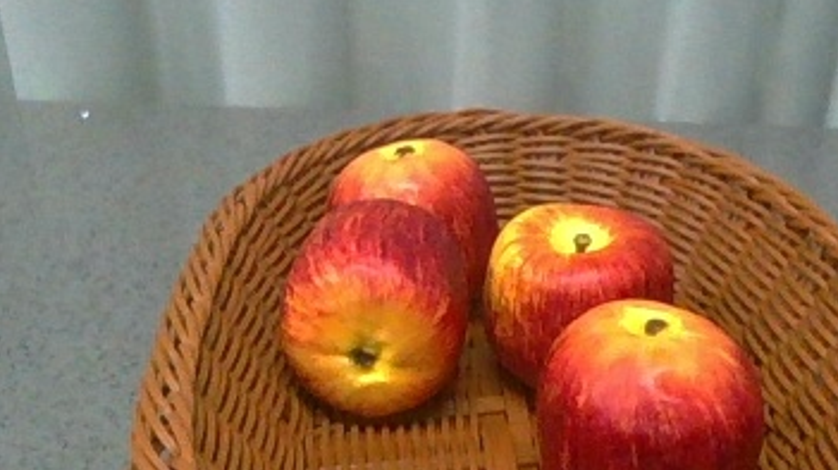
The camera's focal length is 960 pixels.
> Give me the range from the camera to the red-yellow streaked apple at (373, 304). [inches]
Approx. 12.2 inches
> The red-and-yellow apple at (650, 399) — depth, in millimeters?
Approx. 259 millimeters
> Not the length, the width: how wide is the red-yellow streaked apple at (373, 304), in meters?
Approx. 0.062 meters
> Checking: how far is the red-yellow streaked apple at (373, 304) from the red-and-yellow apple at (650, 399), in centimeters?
Approx. 9.8 centimeters
